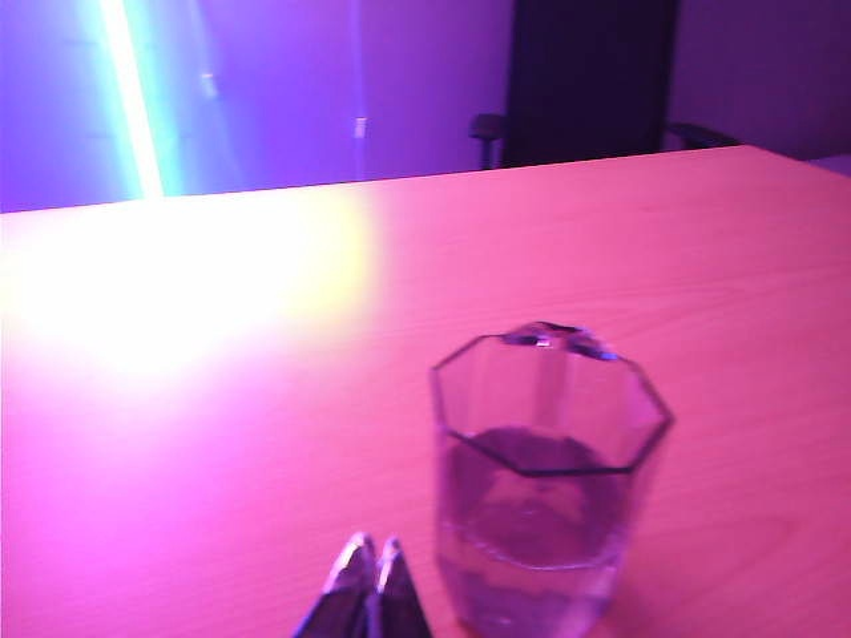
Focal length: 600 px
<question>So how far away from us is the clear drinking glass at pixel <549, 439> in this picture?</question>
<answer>25.3 centimetres.</answer>
